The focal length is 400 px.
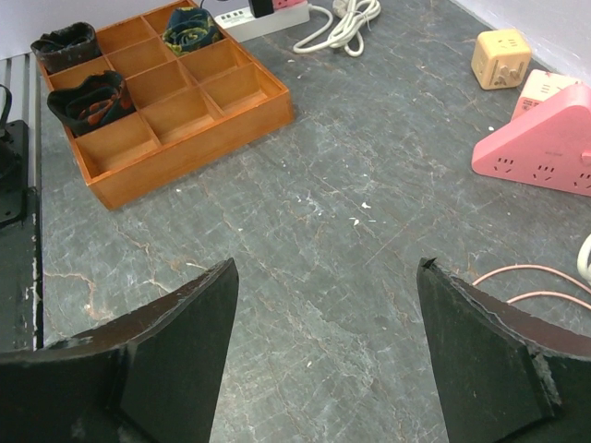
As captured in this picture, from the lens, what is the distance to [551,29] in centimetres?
54.8

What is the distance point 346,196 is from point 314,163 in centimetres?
6.6

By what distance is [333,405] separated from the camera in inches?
12.90

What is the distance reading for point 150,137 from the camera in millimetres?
552

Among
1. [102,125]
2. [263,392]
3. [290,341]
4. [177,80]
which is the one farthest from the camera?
[177,80]

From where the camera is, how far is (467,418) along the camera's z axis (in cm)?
9.2

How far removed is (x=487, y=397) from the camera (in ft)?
0.264

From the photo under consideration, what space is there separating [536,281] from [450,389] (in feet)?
1.042

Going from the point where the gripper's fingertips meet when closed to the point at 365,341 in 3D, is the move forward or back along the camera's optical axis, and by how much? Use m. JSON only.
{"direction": "forward", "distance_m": 0.206}

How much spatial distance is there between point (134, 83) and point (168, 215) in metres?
0.224

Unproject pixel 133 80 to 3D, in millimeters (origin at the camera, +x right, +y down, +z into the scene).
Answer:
(-223, -195, 575)

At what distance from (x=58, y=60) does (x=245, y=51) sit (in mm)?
267

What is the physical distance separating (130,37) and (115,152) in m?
0.250

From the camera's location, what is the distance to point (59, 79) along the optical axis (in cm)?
59.8

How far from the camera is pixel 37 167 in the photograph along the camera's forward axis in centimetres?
56.1

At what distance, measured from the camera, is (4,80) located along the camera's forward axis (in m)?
0.701

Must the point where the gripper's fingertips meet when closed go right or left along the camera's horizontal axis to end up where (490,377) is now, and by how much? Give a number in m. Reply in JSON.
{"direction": "right", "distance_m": 0.028}

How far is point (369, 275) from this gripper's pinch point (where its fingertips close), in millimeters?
254

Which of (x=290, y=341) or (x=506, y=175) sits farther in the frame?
(x=506, y=175)

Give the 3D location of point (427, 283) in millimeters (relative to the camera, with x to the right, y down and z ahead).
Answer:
(45, 21, 131)

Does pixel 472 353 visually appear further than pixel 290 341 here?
No

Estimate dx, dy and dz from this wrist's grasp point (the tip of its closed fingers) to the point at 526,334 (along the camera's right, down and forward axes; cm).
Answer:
(3.4, 0.5, -7.3)

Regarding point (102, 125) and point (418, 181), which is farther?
point (102, 125)

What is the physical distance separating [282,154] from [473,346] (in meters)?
0.442

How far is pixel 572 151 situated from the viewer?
37.1 centimetres

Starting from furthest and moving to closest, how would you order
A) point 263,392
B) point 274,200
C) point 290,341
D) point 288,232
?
point 274,200 → point 288,232 → point 290,341 → point 263,392

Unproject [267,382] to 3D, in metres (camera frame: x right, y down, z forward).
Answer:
(-0.024, 0.139, 0.347)
